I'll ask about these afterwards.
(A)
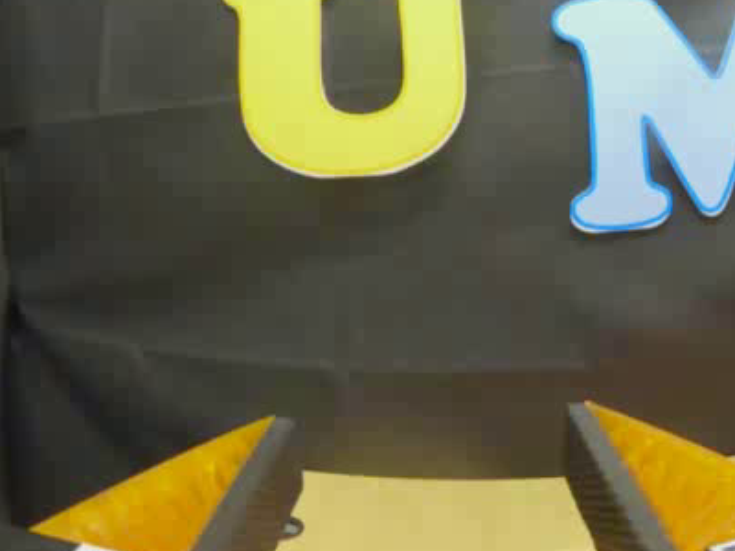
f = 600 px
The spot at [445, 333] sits 0.791 meters from the camera.
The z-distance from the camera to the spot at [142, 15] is 0.906 meters.
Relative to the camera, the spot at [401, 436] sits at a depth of 0.826 meters.
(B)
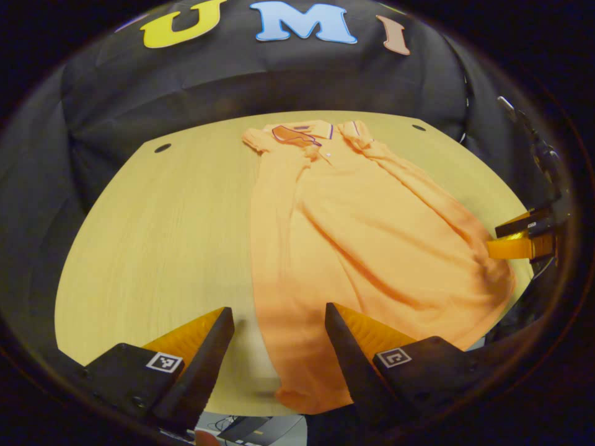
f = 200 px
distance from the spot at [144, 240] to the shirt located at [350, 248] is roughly 0.303 meters
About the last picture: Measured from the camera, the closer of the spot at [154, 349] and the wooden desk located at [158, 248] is the spot at [154, 349].
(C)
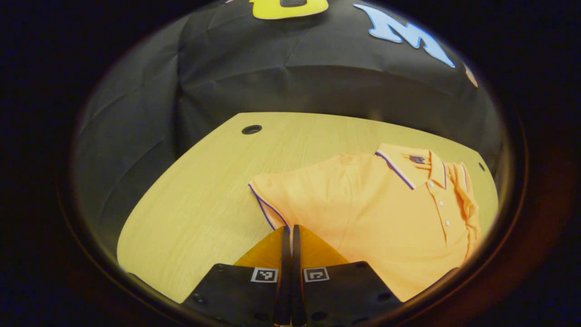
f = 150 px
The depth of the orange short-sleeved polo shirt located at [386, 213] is 0.156 meters.
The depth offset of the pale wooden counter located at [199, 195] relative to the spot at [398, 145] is -0.076 meters.
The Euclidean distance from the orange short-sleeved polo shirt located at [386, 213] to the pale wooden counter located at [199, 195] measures 0.287 meters.
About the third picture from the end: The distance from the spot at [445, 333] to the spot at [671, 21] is 0.592 meters.
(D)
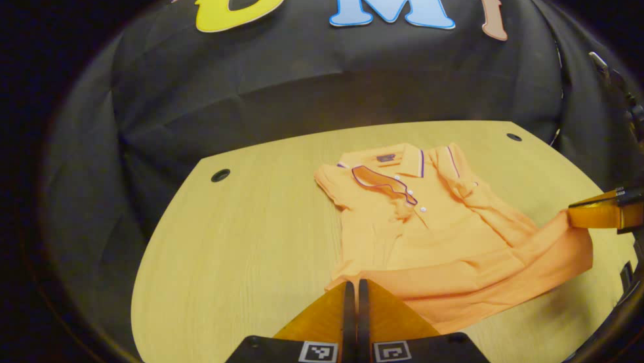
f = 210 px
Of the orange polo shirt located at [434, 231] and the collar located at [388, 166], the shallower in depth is the orange polo shirt.
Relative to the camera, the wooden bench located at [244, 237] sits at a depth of 0.328 meters.
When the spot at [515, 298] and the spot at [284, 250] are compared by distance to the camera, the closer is the spot at [515, 298].
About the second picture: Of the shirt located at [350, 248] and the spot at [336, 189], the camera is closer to the shirt located at [350, 248].
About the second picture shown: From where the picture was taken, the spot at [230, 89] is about 0.513 meters away.
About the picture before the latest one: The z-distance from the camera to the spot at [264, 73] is 0.411 meters.
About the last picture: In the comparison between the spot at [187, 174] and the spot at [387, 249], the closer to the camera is the spot at [387, 249].
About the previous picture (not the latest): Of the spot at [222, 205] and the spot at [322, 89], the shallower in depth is the spot at [222, 205].
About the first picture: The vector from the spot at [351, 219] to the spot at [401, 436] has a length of 0.362 meters.
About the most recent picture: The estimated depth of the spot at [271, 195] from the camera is 0.413 meters.
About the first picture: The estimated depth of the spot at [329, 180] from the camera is 0.820 meters.
